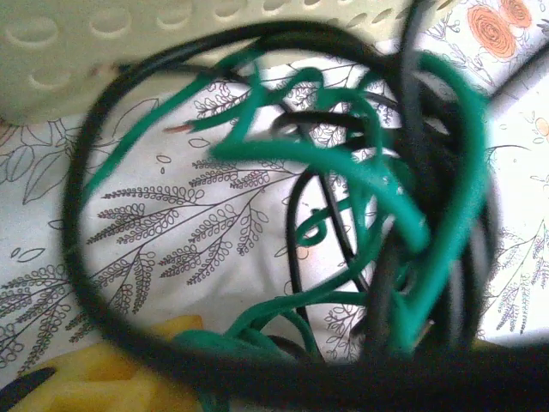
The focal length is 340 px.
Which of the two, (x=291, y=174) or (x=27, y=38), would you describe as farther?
(x=291, y=174)

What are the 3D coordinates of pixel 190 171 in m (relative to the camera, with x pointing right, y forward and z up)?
(-0.028, 0.109, 0.012)

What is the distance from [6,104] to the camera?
0.266 ft

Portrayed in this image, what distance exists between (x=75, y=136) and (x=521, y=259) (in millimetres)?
188

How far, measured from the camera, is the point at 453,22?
0.620 ft

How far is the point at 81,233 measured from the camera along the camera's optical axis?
0.093m

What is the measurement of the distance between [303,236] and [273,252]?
0.040ft

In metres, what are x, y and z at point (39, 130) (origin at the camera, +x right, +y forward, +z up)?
(-0.069, 0.096, 0.022)

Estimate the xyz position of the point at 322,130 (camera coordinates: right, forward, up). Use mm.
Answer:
(18, 133, 31)

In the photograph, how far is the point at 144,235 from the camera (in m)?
0.098

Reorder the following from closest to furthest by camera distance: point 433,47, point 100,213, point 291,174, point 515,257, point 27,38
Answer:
point 27,38
point 100,213
point 291,174
point 515,257
point 433,47

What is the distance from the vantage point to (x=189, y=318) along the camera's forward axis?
0.085 meters

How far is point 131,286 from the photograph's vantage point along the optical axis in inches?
3.69

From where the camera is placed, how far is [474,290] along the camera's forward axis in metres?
0.058

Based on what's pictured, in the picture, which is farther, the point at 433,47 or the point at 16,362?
the point at 433,47

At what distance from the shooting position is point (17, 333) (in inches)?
3.22

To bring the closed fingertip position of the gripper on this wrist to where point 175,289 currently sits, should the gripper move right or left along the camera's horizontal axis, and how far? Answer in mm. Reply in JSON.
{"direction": "left", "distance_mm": 32}

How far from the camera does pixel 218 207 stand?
109 millimetres

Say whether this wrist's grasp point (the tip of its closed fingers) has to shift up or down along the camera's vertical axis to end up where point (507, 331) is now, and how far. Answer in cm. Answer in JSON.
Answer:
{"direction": "down", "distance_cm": 1.8}

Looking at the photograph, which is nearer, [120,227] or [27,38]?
[27,38]

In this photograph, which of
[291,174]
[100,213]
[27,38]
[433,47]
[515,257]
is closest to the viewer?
[27,38]

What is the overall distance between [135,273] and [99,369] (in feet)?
0.101

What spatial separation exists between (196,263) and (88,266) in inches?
1.14

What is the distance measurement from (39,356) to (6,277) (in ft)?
0.071

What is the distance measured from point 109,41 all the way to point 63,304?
0.067 meters

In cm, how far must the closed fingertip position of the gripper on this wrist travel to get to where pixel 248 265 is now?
2.3

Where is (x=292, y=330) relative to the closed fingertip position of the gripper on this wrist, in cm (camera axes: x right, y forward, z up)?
(0.3, 1.2, -0.5)
